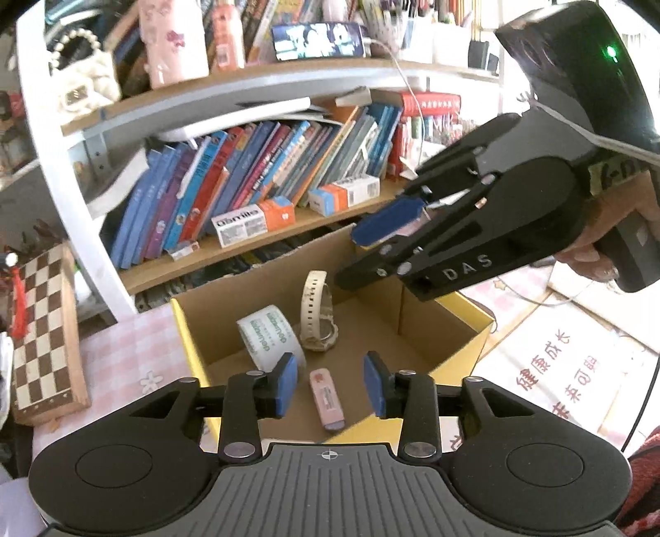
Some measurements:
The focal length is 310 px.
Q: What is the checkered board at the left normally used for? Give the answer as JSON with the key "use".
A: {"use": "playing board games such as chess"}
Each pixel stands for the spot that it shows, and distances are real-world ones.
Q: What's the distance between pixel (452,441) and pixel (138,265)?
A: about 22 inches
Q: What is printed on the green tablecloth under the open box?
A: The tablecloth isn't green; it is pink and white checked, with small flower shapes on it.
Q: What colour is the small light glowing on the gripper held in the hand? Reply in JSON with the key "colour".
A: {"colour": "green"}
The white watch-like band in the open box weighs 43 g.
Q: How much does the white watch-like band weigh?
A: 43 g
